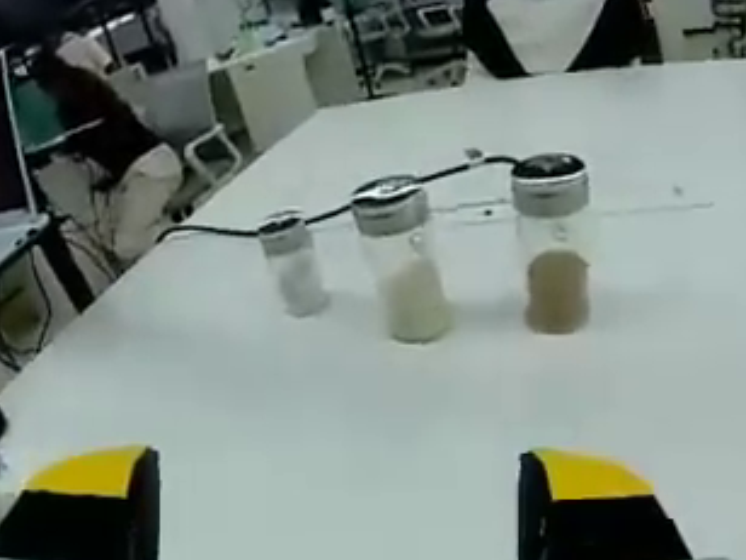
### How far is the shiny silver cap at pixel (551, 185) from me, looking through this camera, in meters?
0.312 m

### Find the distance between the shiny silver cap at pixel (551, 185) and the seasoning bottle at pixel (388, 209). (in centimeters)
11.3 cm

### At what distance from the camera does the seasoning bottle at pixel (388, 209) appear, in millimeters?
355 mm

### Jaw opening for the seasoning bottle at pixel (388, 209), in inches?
1.8 in

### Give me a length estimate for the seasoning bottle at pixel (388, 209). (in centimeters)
13.2 cm

